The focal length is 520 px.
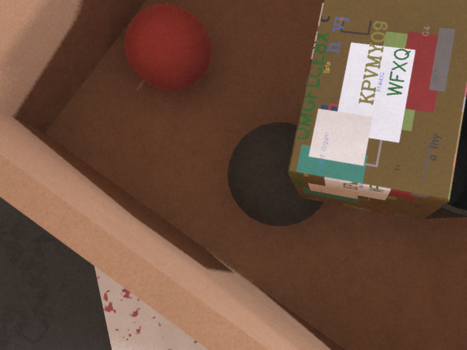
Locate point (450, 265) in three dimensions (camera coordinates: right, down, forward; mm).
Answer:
(162, 67, 384)

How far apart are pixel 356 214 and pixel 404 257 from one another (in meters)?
0.048

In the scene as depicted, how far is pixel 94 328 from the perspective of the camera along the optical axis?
385 mm

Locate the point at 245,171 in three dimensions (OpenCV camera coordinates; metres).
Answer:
(0.008, -0.002, 0.329)

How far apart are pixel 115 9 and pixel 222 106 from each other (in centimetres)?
10.4

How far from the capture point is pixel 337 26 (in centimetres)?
23.5

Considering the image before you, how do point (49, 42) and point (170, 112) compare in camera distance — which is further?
point (170, 112)

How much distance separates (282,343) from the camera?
7.80 inches

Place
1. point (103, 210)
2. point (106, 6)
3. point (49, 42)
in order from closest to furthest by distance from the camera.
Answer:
1. point (103, 210)
2. point (49, 42)
3. point (106, 6)

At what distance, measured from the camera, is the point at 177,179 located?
39.0 centimetres

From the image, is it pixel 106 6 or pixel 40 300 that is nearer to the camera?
pixel 106 6

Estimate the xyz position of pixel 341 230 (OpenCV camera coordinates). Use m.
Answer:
(0.081, 0.041, 0.387)

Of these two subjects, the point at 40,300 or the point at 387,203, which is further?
the point at 40,300

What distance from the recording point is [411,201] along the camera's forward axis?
23.2 centimetres

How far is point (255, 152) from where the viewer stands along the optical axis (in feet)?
1.074

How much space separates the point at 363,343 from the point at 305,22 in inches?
9.72

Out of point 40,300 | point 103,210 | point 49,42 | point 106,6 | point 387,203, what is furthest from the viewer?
point 40,300

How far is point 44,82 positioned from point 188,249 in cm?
15.1

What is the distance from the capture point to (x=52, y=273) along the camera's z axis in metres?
0.389

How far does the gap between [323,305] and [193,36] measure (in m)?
0.214

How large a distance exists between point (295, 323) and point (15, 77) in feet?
0.732

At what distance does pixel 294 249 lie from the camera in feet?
1.263

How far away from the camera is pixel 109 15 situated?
14.34 inches
